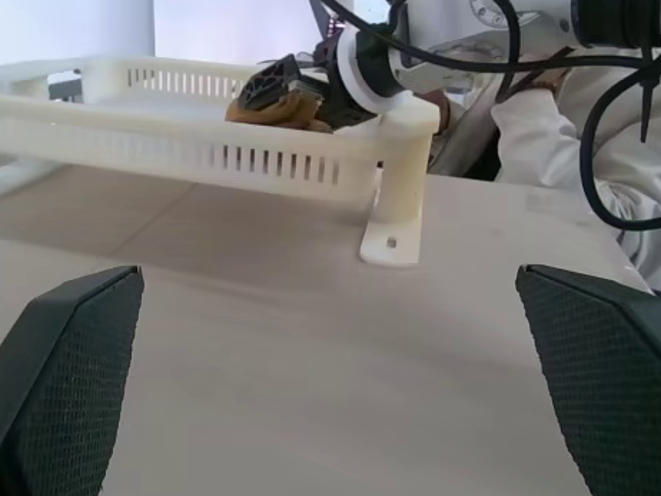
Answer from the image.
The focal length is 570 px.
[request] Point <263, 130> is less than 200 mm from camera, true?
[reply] No.
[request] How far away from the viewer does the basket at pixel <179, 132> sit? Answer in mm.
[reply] Roughly 360 mm.
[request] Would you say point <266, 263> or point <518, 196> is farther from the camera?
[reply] I'd go with point <518, 196>.
